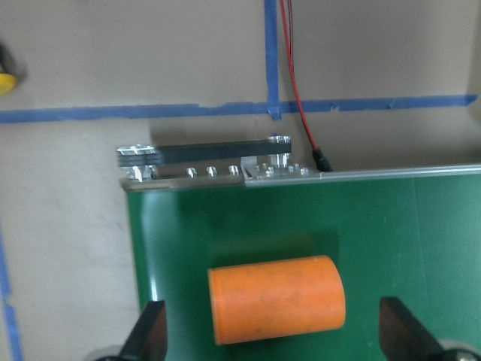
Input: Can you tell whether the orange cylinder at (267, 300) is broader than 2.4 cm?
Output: Yes
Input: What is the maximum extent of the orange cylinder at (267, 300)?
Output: Roughly 0.084 m.
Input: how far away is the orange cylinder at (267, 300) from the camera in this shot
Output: About 0.217 m from the camera.
